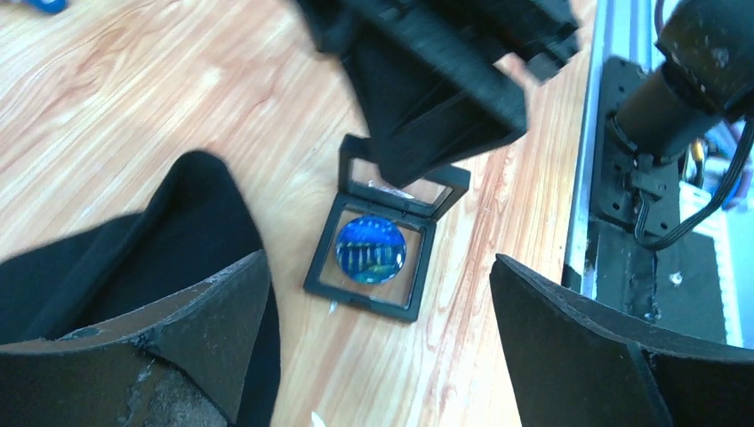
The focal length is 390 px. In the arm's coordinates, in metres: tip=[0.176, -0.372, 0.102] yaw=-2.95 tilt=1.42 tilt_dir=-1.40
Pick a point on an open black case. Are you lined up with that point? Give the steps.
Open black case: pixel (322, 283)
Going straight down, the gripper lands at: (358, 322)
Gap right in the picture ~ -0.022 m
Gap up in the picture ~ 0.021 m
Picture right, in the arm's axes = (cos(yaw), sin(yaw)) = (cos(-2.95), sin(-2.95)) = (-0.982, -0.190)
Picture up, in the arm's axes = (-sin(yaw), cos(yaw)) = (0.190, -0.982)
Move = gap right * picture right + gap up * picture up = -0.022 * (-0.982, -0.190) + 0.021 * (0.190, -0.982) = (0.026, -0.016) m
Goal = tip + move = (0.176, -0.372) + (0.026, -0.016) = (0.202, -0.388) m
Distance to move = sqrt(0.026**2 + (-0.016)**2) = 0.031 m
Lined up (within 0.02 m)? 0.031 >= 0.02, so no
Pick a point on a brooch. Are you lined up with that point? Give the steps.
Brooch: pixel (371, 248)
Going straight down, the gripper lands at: (358, 322)
Gap right in the picture ~ 0.005 m
Gap up in the picture ~ 0.040 m
Picture right, in the arm's axes = (cos(yaw), sin(yaw)) = (cos(-2.95), sin(-2.95)) = (-0.982, -0.190)
Picture up, in the arm's axes = (-sin(yaw), cos(yaw)) = (0.190, -0.982)
Move = gap right * picture right + gap up * picture up = 0.005 * (-0.982, -0.190) + 0.040 * (0.190, -0.982) = (0.003, -0.040) m
Goal = tip + move = (0.176, -0.372) + (0.003, -0.040) = (0.179, -0.412) m
Distance to move = sqrt(0.003**2 + (-0.040)**2) = 0.040 m
Lined up (within 0.02 m)? 0.040 >= 0.02, so no
